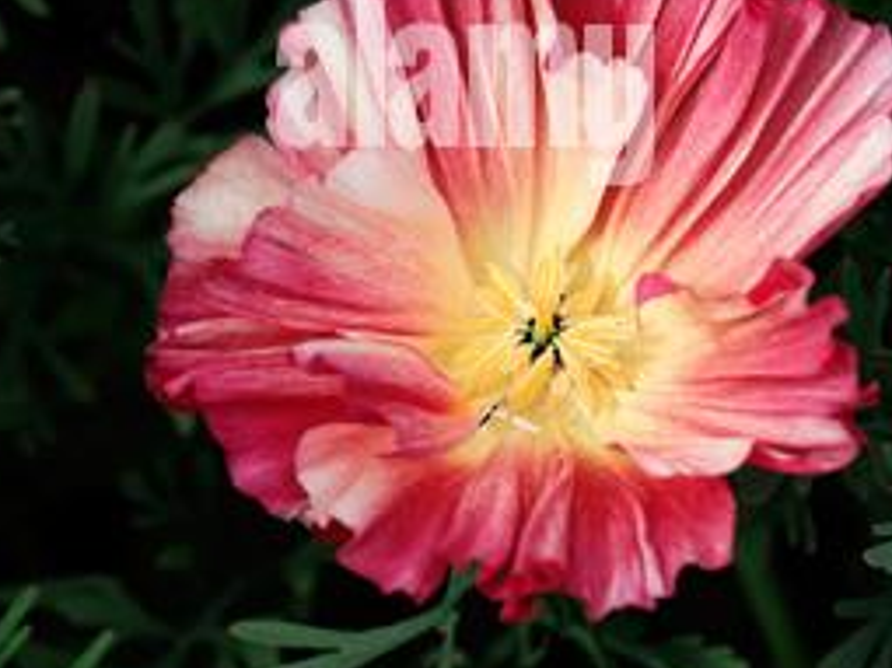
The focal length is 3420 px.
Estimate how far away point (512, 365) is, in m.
0.304
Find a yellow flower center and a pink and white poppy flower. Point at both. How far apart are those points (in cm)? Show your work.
Yellow flower center: pixel (543, 351), depth ≈ 30.5 cm
Pink and white poppy flower: pixel (533, 257), depth ≈ 31.1 cm
Offset in the image plane ≈ 0.8 cm
Depth offset = 31.1 − 30.5 = 0.6 cm
Distance = √(offset in the image plane² + depth offset²) = √(0.8² + 0.6²) = 1.0 cm
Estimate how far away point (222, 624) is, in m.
0.376
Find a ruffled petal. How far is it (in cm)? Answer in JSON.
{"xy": [512, 519], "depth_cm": 28.1}
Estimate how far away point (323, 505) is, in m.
0.279
